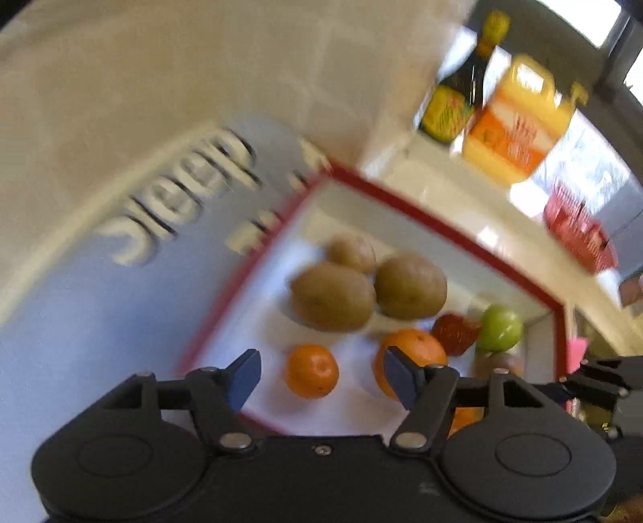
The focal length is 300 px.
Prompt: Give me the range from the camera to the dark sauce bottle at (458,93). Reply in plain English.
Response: It's 373 mm away.

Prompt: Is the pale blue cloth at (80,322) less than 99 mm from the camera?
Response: nope

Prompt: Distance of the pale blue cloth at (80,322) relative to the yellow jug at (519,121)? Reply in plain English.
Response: Just about 614 mm.

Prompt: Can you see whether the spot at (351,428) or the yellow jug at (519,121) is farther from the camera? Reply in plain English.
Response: Farther: the yellow jug at (519,121)

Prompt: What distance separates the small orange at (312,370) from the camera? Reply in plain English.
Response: It's about 187 mm away.

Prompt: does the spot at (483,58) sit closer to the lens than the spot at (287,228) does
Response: nope

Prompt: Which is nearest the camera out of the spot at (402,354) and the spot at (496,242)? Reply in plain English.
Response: The spot at (402,354), it seems.

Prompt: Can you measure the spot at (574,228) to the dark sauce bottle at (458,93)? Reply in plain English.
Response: About 312 mm, straight-line.

